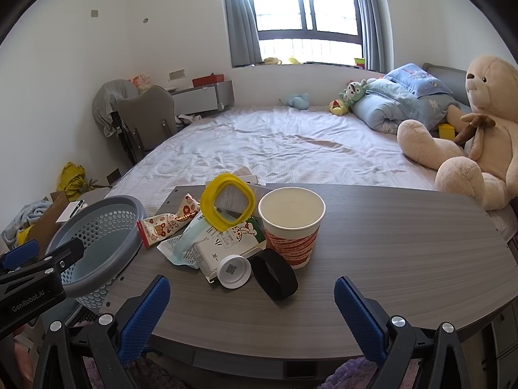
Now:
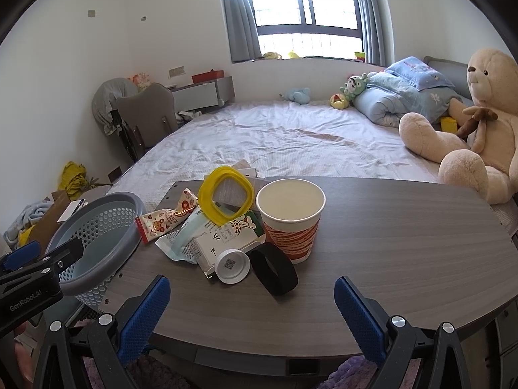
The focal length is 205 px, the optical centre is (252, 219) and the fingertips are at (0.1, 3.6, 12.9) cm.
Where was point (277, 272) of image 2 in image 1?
[278, 277]
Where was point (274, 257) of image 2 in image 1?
[275, 263]
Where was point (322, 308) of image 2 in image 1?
[321, 313]
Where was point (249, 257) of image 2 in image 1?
[250, 262]
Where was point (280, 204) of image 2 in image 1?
[281, 211]
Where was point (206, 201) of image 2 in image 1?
[208, 207]
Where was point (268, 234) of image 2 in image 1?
[269, 241]
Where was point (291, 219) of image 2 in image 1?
[292, 226]
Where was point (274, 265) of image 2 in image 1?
[275, 271]
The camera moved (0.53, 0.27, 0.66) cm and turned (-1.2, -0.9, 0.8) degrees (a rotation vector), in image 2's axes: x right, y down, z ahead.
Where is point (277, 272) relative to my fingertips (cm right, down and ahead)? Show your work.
Match in image 1: (278, 277)
Lens distortion: small
Corrected for the turn = (278, 277) rotated by (1.2, 0.9, -0.8) degrees = (282, 272)
Disparity in x = 282 - 277 = 5 px, too small to triangulate
Depth by eye ~ 18.6 cm
Right of the camera = (x - centre x) * depth / focal length = (277 - 252) * 18.6 / 205 = 2.3 cm
Down from the camera = (y - centre y) * depth / focal length = (272 - 219) * 18.6 / 205 = 4.8 cm
From the fingertips = (right, down, depth) - fingertips = (2.3, 4.8, 18.6) - (0.1, 3.6, 12.9) = (2.2, 1.2, 5.7) cm
Would closing now pinch that exact spot? no
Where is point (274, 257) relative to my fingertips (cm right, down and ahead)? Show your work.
Match in image 1: (275, 263)
Lens distortion: small
Corrected for the turn = (275, 263) rotated by (1.2, 0.9, -0.8) degrees = (279, 258)
Disparity in x = 279 - 274 = 5 px, too small to triangulate
Depth by eye ~ 19.5 cm
Right of the camera = (x - centre x) * depth / focal length = (274 - 252) * 19.5 / 205 = 2.1 cm
Down from the camera = (y - centre y) * depth / focal length = (257 - 219) * 19.5 / 205 = 3.6 cm
From the fingertips = (right, down, depth) - fingertips = (2.1, 3.6, 19.5) - (0.1, 3.6, 12.9) = (2.0, 0.0, 6.6) cm
Would closing now pinch that exact spot? no
